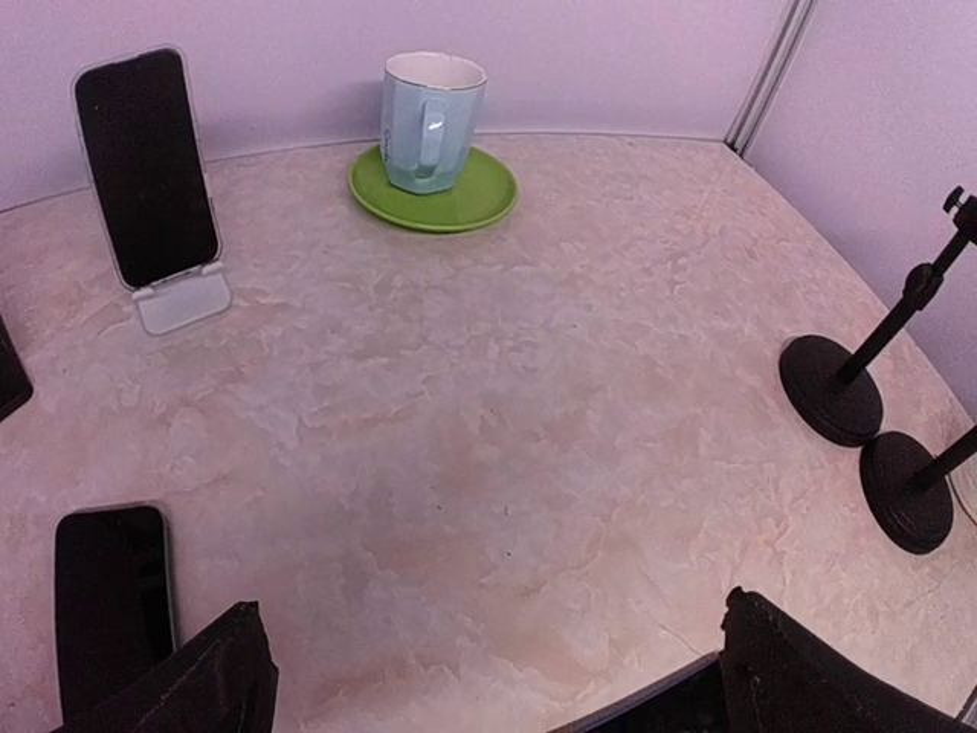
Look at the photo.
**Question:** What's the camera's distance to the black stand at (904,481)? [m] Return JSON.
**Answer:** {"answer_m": 0.340}

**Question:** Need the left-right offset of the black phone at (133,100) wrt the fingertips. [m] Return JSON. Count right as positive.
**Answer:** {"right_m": -0.212}

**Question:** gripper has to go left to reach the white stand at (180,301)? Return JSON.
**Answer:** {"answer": true}

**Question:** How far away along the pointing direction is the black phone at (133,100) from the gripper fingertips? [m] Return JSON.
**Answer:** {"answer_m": 0.228}

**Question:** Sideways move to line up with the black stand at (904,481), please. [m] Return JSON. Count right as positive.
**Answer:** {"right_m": 0.335}

